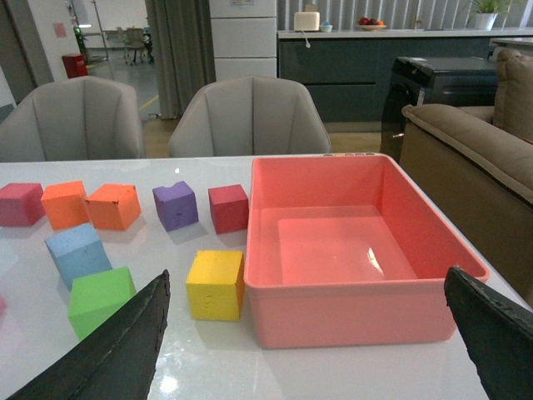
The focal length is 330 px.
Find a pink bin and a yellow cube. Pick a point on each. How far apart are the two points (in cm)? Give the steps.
Pink bin: at (357, 321), depth ~ 34.8 cm
Yellow cube: at (216, 285), depth ~ 37.9 cm
Gap in the image plane ~ 15.7 cm
Depth gap = 37.9 - 34.8 = 3.1 cm
Straight-line distance = sqrt(gap in the image plane**2 + depth gap**2) = sqrt(15.7**2 + 3.1**2) = 16.0 cm
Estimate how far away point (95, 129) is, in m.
1.089
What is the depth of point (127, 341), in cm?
7.5
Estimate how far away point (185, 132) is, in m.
0.998
